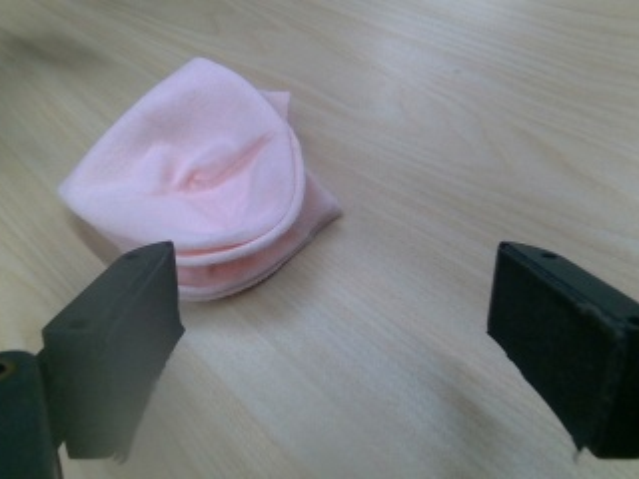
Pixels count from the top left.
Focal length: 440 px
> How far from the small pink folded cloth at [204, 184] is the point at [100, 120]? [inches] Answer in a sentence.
The distance from the point at [100, 120] to the small pink folded cloth at [204, 184] is 3.7 inches.
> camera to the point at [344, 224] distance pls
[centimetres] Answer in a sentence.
The camera is separated from the point at [344, 224] by 16.5 centimetres.
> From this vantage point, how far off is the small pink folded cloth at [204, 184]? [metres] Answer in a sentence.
The depth of the small pink folded cloth at [204, 184] is 0.166 metres.
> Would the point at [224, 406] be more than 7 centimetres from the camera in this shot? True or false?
True.
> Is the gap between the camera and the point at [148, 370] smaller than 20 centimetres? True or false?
True.
